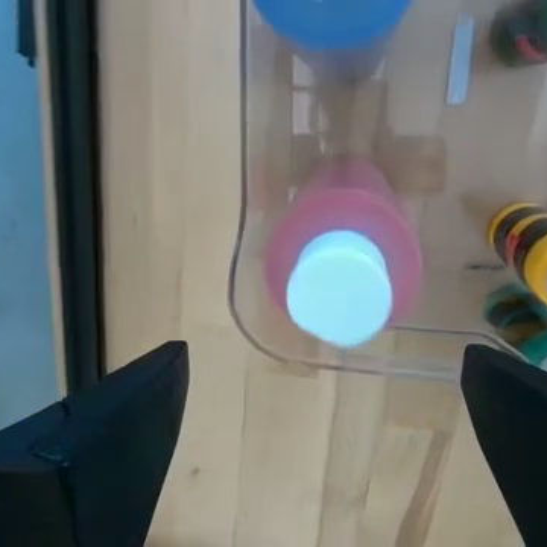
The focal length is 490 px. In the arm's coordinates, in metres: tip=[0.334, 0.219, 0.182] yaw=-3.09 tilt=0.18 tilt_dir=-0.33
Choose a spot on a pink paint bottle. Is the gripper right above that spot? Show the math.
Pink paint bottle: pixel (341, 274)
Where the gripper would land: (329, 331)
Gap right in the image ≈ 0.002 m
Gap up in the image ≈ 0.015 m
Image right, in the arm's axes = (cos(yaw), sin(yaw)) = (cos(-3.09), sin(-3.09)) = (-0.999, -0.052)
Image up, in the arm's axes = (-sin(yaw), cos(yaw)) = (0.052, -0.999)
Move = gap right × image right + gap up × image up = 0.002 × (-0.999, -0.052) + 0.015 × (0.052, -0.999) = (-0.001, -0.015) m
Target = tip + move = (0.334, 0.219) + (-0.001, -0.015) = (0.333, 0.204) m
Distance to move = √((-0.001)² + (-0.015)²) = 0.015 m
Lined up (within 0.02 m)? 0.015 < 0.02, so yes
